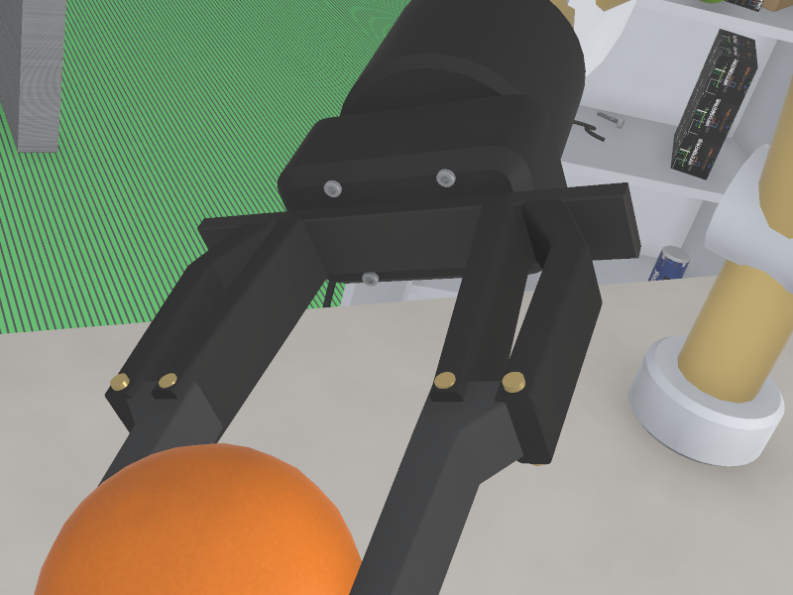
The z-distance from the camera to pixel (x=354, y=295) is 1444 mm.
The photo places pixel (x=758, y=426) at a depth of 534 mm.
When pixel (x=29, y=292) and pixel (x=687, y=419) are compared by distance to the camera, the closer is pixel (x=687, y=419).
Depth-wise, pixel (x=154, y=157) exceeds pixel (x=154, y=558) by 2357 mm.
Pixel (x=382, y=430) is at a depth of 508 mm.
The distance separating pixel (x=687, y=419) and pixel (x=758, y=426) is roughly 38 mm.
